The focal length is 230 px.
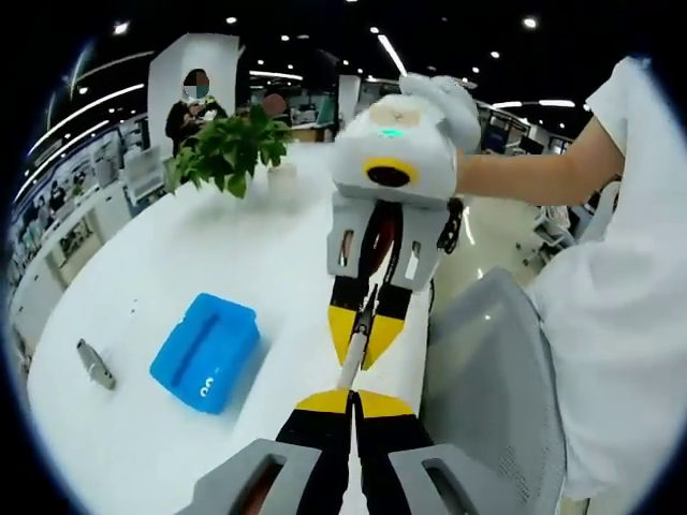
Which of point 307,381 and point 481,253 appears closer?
point 307,381

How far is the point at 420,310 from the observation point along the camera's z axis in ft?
1.31

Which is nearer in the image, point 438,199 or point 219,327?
point 438,199

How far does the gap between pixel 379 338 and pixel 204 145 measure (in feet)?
2.12

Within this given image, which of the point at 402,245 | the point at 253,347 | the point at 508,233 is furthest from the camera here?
the point at 508,233

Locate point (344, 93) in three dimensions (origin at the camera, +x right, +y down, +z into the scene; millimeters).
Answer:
(-317, -4838, 4447)

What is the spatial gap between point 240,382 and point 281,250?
30.5cm

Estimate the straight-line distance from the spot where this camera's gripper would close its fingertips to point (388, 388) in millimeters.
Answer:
202

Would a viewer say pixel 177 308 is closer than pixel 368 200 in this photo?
No

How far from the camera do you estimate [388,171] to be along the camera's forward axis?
3.98 inches

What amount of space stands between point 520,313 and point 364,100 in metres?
6.31

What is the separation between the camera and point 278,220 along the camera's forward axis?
583 millimetres

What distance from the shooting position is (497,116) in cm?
368.1

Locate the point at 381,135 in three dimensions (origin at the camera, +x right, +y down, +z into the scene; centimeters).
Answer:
(1.1, -6.3, 8.5)

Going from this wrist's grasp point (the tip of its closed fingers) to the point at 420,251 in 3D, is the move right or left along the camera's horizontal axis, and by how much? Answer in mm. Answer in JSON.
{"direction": "right", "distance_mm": 39}

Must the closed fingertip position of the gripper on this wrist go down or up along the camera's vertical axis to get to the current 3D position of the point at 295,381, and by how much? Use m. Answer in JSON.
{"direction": "down", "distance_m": 0.084}

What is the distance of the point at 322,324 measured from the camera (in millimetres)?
359

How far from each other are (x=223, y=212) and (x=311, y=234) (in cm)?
33.4

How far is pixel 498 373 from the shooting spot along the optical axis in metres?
0.23

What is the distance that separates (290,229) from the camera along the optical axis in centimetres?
55.6

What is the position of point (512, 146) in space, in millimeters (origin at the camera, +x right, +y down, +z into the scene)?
(3621, -3076, 3639)

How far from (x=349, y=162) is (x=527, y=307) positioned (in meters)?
0.27

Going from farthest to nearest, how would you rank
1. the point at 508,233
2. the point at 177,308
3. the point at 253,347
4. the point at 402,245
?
the point at 508,233 → the point at 177,308 → the point at 253,347 → the point at 402,245

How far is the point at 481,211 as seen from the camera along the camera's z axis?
2787 millimetres

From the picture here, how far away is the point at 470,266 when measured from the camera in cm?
185.4

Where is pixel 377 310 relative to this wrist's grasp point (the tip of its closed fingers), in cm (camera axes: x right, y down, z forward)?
(1.0, -3.8, 3.3)

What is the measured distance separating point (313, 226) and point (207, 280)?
29.6cm
